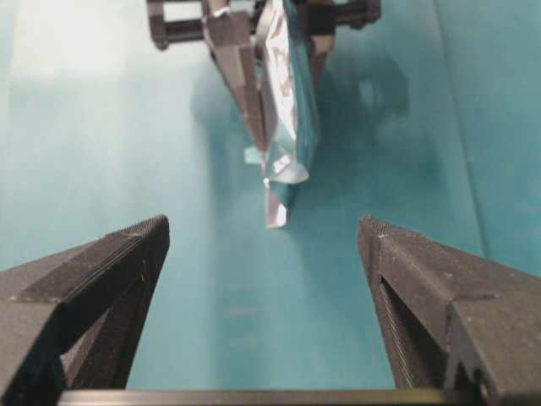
From where the camera stands, is the spot at pixel 42,277 or the spot at pixel 299,310 closer?
Answer: the spot at pixel 42,277
Distance of the spot at pixel 16,19 from the lens? Give it in cm.
Answer: 43.0 centimeters
Estimate the camera's range to the spot at pixel 321,204. Give it in cm.
Answer: 38.0 centimeters
Give the depth of the spot at pixel 139,192 relative to the camera. Give it in cm.
Answer: 38.6 centimeters
I'd like to know the distance between the spot at pixel 139,192 and the spot at pixel 299,310. Give it in cm.
Answer: 13.8 centimeters
Give the depth of the spot at pixel 489,194 relative to the camera. Give it in cm.
Answer: 37.8 centimeters
Depth of the spot at pixel 376,130 from the viewer? Give it in cm.
Answer: 39.5 centimeters
